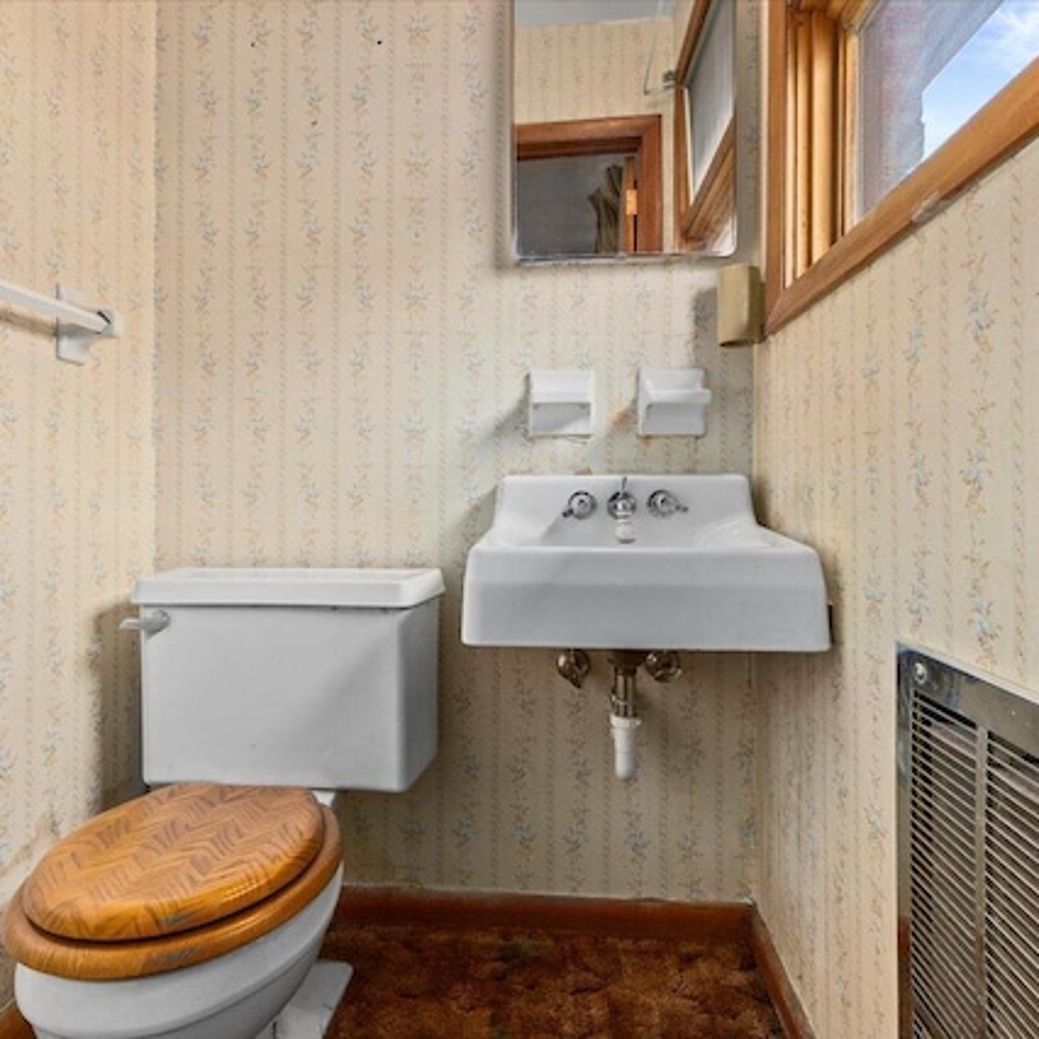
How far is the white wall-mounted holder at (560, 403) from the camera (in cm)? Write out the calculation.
Endpoints: (560, 370), (560, 438)
Real span ≈ 12.6 cm
Span in the image = 438 - 370 = 68 px
Focal length ≈ 670 px
Depth = focal length · real span / span in the image = 670 · 12.6 / 68 = 124.1 cm
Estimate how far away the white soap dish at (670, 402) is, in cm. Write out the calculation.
Endpoints: (637, 402), (711, 402)
Real span ≈ 13.7 cm
Span in the image = 711 - 637 = 74 px
Depth = focal length · real span / span in the image = 670 · 13.7 / 74 = 124.0 cm
